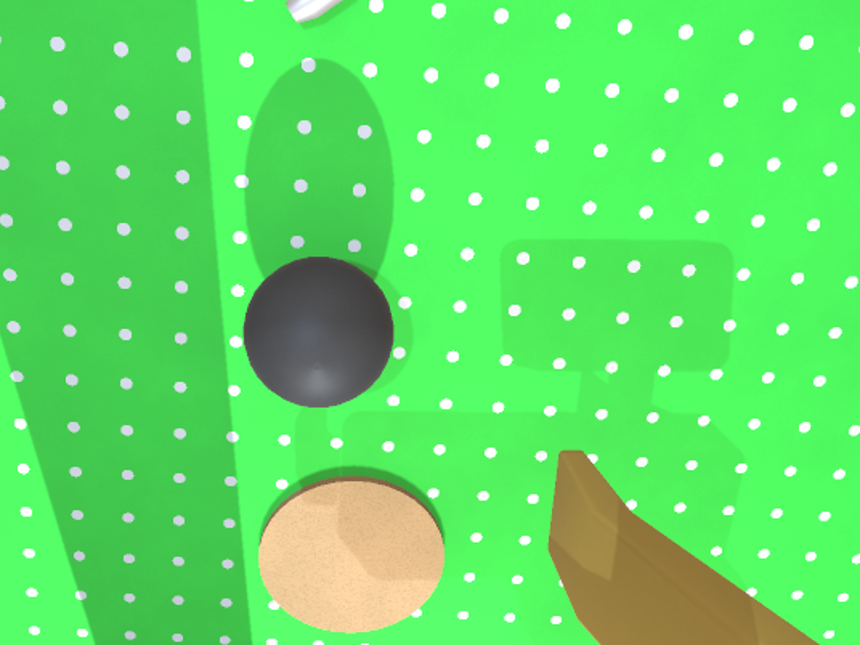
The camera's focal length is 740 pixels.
Q1. Would the surface at (438,435) remain out ahead of the end effector after it moves 300 mm forward?
A1. No

Q2. Tell me the distance from the viewpoint to the coaster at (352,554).
A2. In this image, the depth of the coaster is roughly 342 mm.

Q3. how far left or right do the fingers have to go to be in line with the coaster
A3. The sideways correction needed to align the end effector with the coaster is 20 mm to the right.

Q4. Teleop check — nudging the hand 60 mm forward, would it still be short of the ball?
A4. Yes

Q5. Does the direction the gripper faces take it within 40 mm of the ball?
A5. Yes

Q6. From the camera's perspective on the wrist, up or down to point at the coaster?
A6. In the wrist camera frame, the gripper points at the coaster by going down.

Q7. Does the surface at (438,435) appear on the left or right relative to the tool tip?
A7. With the gripper as reference, the surface at (438,435) sits to the right.

